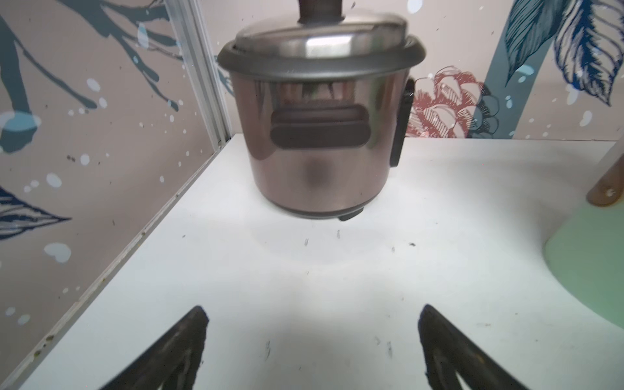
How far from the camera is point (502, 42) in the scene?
1.242 feet

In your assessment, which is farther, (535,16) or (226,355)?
(535,16)

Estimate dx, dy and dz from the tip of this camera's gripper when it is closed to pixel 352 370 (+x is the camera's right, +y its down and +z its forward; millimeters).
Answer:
(32, 78, 72)

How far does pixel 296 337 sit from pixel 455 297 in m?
0.15

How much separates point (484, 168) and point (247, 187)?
38.0 centimetres

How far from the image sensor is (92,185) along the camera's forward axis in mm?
279

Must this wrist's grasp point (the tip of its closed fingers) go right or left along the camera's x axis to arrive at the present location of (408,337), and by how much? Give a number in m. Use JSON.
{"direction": "right", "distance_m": 0.081}

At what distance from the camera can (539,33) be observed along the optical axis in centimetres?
36.6

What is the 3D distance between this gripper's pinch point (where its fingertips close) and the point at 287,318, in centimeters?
11.8

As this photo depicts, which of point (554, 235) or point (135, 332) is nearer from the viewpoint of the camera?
point (135, 332)

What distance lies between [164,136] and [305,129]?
1.118 feet

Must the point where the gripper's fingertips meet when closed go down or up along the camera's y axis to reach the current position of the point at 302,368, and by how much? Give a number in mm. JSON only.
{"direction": "down", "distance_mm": 78}

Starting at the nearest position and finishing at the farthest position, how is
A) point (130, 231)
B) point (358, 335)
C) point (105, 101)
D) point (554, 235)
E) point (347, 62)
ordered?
point (347, 62)
point (358, 335)
point (554, 235)
point (105, 101)
point (130, 231)

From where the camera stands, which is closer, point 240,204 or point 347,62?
point 347,62

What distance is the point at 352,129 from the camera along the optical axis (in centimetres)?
16.2

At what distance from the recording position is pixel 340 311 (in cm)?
19.9

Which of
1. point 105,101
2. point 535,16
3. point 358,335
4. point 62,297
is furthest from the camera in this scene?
point 535,16

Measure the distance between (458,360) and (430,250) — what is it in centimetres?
19.3

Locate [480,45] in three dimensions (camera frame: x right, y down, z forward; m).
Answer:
(0.300, -0.239, 0.386)

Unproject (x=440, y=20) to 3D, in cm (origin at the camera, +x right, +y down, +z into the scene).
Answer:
(22.3, -27.2, 37.4)

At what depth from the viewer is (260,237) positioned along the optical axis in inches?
10.54

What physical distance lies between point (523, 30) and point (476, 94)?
0.336 feet

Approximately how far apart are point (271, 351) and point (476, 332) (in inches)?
6.72

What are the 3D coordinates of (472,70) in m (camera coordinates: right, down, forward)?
(0.301, -0.209, 0.406)

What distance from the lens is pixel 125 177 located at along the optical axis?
31.9 centimetres

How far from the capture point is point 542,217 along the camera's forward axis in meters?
0.27

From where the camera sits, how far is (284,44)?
163 millimetres
